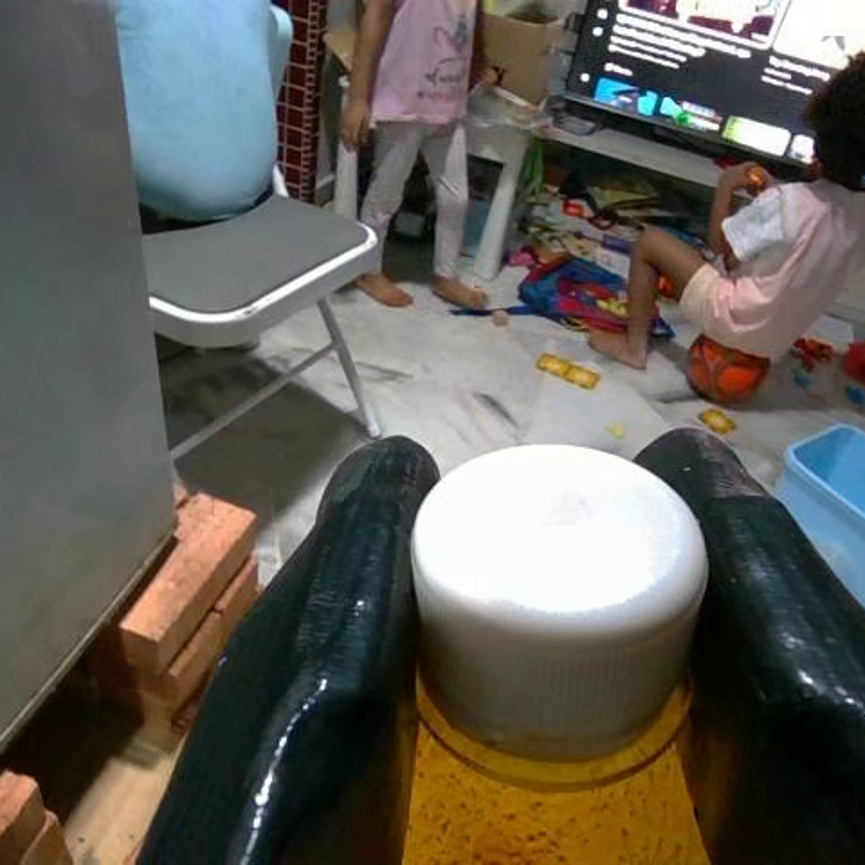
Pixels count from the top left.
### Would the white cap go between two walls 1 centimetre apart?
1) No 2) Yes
1

